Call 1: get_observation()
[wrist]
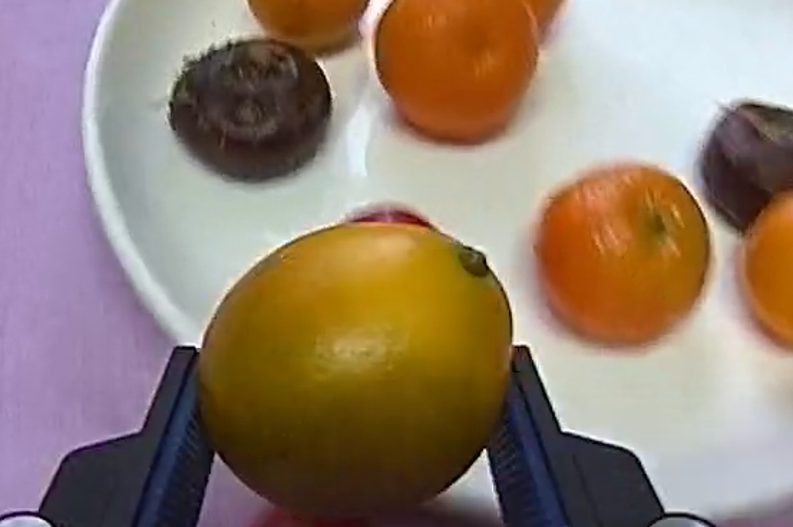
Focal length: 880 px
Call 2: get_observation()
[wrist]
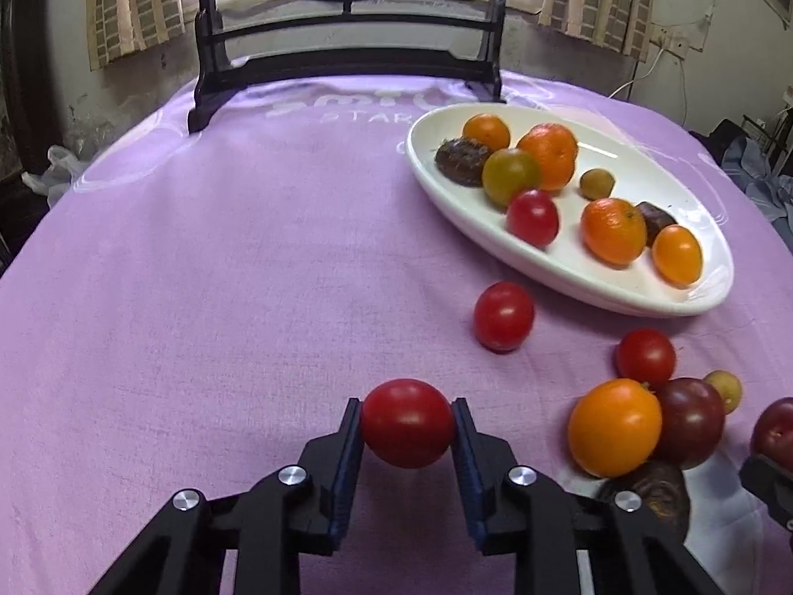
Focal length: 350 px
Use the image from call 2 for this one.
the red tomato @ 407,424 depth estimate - 10 cm
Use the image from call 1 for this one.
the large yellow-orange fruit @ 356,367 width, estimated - 4 cm
